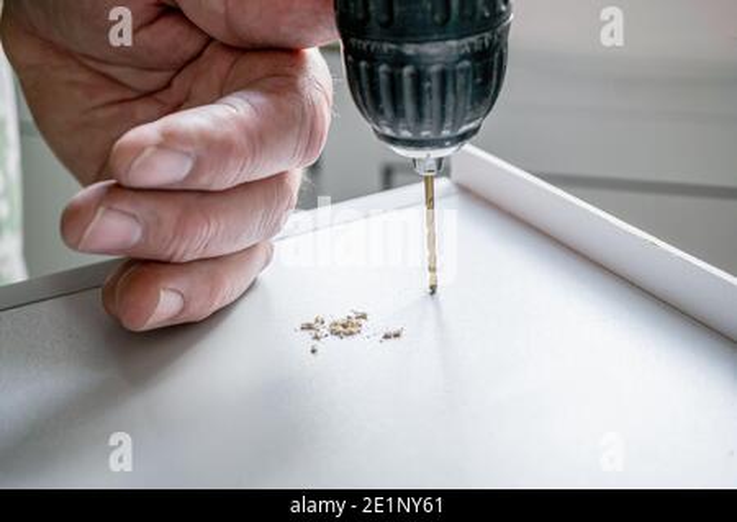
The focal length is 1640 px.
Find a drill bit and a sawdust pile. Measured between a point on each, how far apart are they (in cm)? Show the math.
Drill bit: pixel (431, 231), depth ~ 45.4 cm
Sawdust pile: pixel (343, 329), depth ~ 44.9 cm
Offset across the image ~ 3.6 cm
Depth offset = 45.4 - 44.9 = 0.5 cm
Total distance = sqrt(offset across the image**2 + depth offset**2) = sqrt(3.6**2 + 0.5**2) = 3.6 cm
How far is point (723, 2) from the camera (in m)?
0.587
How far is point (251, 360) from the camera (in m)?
0.439
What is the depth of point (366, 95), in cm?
40.7
